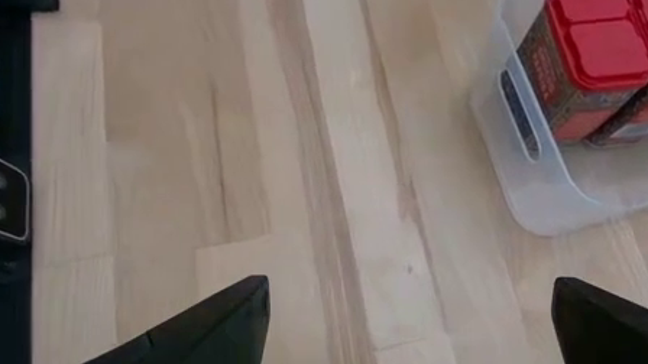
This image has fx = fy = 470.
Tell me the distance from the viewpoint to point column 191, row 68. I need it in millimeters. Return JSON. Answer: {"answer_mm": 332}
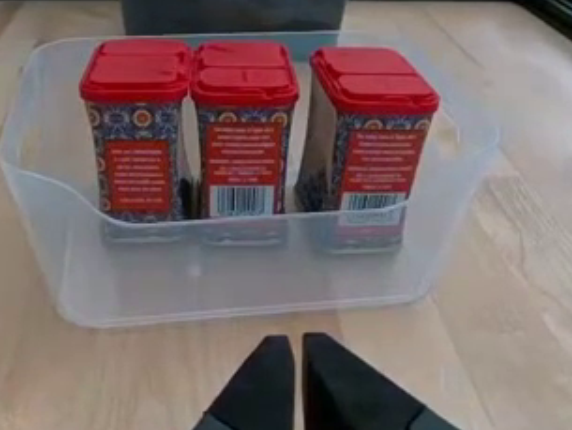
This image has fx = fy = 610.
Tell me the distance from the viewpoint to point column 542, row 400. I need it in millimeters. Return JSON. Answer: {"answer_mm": 247}
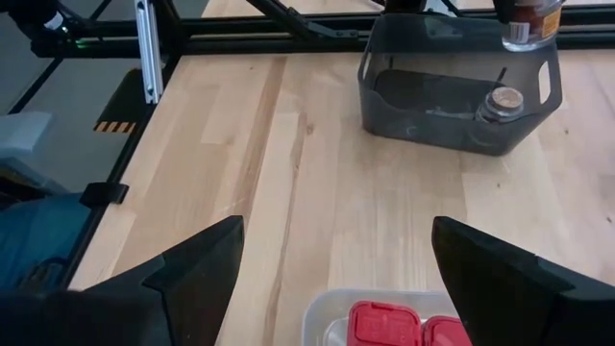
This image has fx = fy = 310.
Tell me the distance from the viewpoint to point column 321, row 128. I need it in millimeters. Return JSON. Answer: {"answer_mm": 409}
